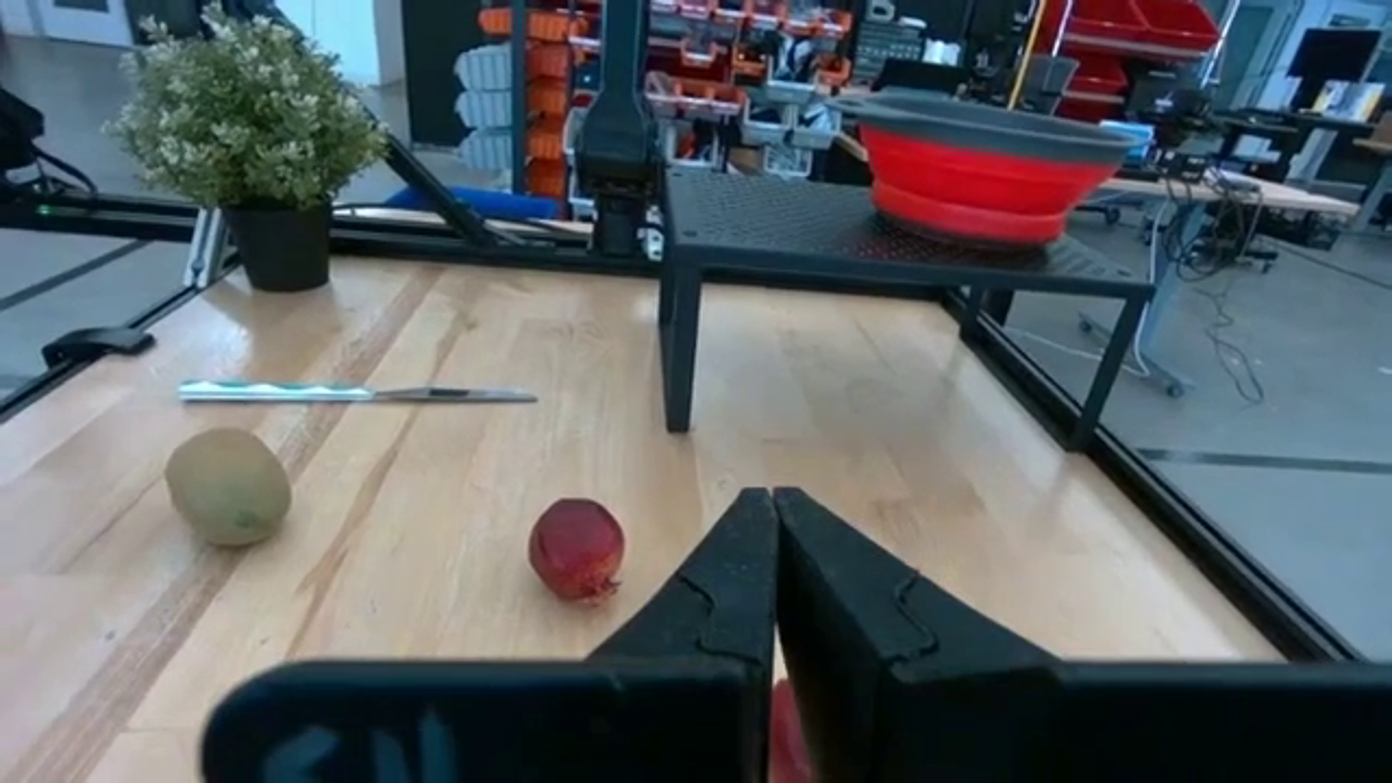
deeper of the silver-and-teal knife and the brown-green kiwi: The silver-and-teal knife
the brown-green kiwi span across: 0.062 m
